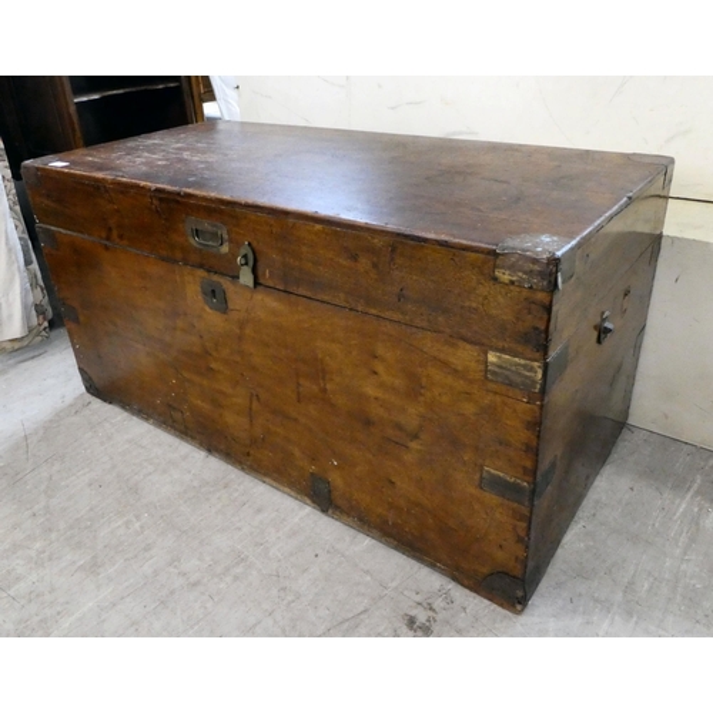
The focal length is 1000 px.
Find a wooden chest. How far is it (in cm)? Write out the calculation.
Pixel: (371, 321)
Endpoints: (40, 230), (628, 390)
Apparent span = sqrt((628 - 40)^2 + (390 - 230)^2) = 609 px
Real span: about 98.0 cm
Distance from the camera = focal length * real span / apparent span = 1000 * 98.0 / 609 = 160.9 cm
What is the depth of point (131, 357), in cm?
196.8
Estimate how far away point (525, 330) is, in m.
1.375
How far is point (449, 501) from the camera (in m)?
1.576
